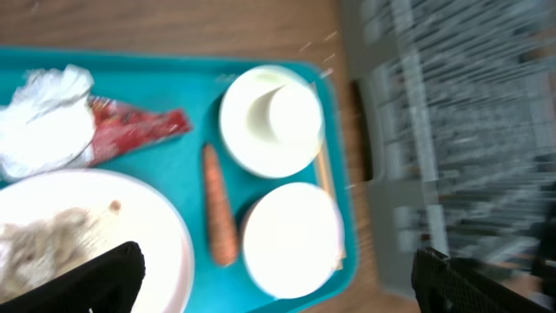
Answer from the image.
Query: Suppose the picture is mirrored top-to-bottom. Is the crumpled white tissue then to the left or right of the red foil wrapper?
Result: Left.
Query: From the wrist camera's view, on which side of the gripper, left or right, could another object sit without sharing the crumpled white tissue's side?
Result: Right.
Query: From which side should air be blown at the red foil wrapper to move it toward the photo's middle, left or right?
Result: Left.
